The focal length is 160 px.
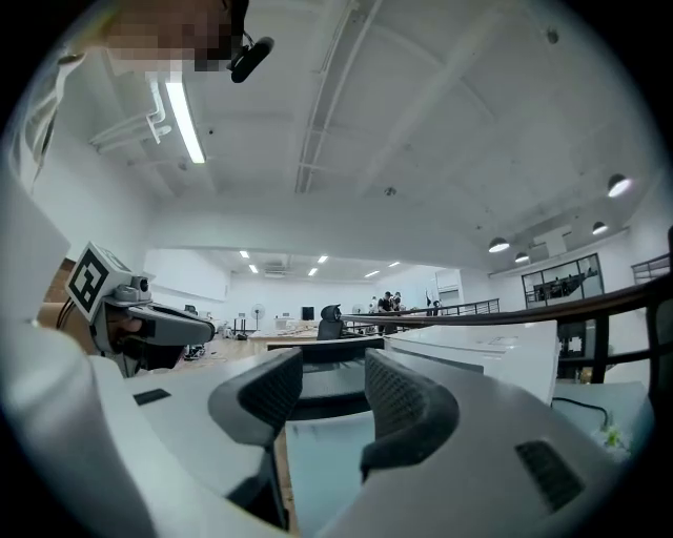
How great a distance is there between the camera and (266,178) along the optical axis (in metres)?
2.520

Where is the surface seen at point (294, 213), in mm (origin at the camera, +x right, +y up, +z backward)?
(-716, 1042, -2757)

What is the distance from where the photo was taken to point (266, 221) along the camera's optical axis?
2609mm

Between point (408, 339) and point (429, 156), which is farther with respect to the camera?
point (429, 156)

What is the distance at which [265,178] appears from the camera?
2.520 m

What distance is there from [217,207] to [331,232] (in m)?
2.202

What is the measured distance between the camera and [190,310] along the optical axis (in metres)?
3.121

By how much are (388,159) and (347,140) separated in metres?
0.736

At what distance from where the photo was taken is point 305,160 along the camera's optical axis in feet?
7.311

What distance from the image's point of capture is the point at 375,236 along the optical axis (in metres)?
3.099

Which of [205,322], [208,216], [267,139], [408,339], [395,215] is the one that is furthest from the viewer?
[395,215]

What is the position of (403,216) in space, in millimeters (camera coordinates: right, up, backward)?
(1570, 1227, -3338)

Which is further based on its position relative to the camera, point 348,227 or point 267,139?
point 348,227

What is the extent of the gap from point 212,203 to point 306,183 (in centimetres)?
180.6

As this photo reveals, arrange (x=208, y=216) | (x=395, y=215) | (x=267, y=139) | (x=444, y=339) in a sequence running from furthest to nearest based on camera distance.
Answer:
(x=395, y=215), (x=208, y=216), (x=267, y=139), (x=444, y=339)

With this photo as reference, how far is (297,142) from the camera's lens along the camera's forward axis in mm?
1871

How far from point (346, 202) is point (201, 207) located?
282.5cm

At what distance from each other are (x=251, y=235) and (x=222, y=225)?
602 mm

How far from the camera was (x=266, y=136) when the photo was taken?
1.758 m

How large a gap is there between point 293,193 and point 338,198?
874 mm

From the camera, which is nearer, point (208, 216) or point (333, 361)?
point (333, 361)

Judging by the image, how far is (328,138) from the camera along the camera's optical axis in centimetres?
198.6

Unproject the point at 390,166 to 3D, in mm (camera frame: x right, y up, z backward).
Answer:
(997, 1846, -2422)
